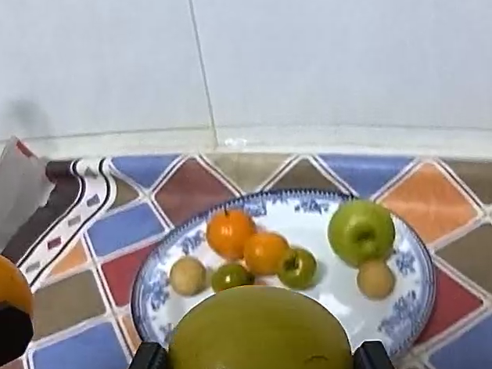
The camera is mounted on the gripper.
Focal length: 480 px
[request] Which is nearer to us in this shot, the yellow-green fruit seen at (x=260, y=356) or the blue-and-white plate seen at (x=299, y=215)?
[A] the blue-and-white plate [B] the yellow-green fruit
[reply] B
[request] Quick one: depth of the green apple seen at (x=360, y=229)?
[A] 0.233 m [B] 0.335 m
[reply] B
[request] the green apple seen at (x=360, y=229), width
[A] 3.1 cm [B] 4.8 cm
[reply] B
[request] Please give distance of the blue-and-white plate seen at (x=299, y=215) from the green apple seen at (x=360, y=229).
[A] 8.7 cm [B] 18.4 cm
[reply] A
